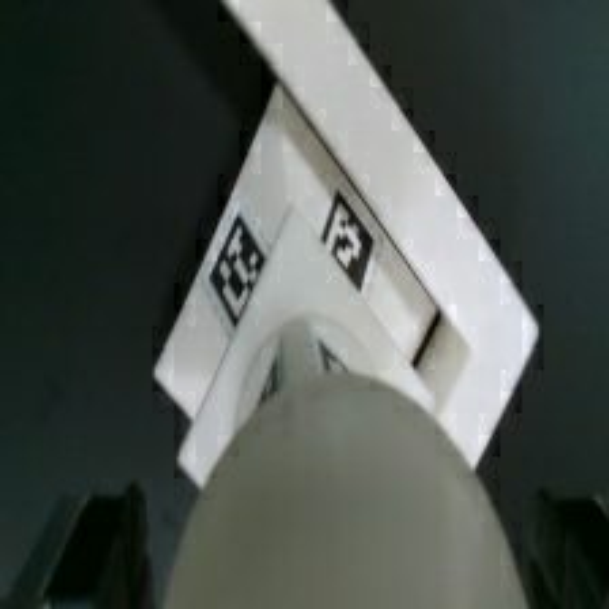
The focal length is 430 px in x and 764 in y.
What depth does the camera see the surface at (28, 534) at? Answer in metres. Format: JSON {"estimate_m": 0.194}
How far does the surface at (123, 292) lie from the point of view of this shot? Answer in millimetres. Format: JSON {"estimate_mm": 183}
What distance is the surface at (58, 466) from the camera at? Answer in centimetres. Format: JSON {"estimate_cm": 19.1}
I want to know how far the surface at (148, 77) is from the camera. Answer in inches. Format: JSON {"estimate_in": 6.8}
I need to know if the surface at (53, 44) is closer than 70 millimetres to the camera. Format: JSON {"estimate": false}
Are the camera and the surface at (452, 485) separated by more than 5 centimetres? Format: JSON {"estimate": true}
